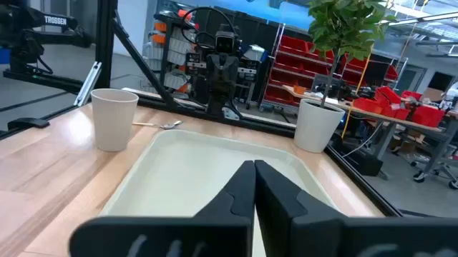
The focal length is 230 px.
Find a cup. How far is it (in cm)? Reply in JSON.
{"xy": [123, 108], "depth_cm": 40.3}
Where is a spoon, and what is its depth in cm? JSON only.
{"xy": [179, 122], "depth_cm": 63.7}
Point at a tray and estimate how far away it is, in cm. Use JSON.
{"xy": [184, 167], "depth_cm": 44.1}
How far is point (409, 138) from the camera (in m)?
3.456
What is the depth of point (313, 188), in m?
0.452
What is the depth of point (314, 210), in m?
0.061
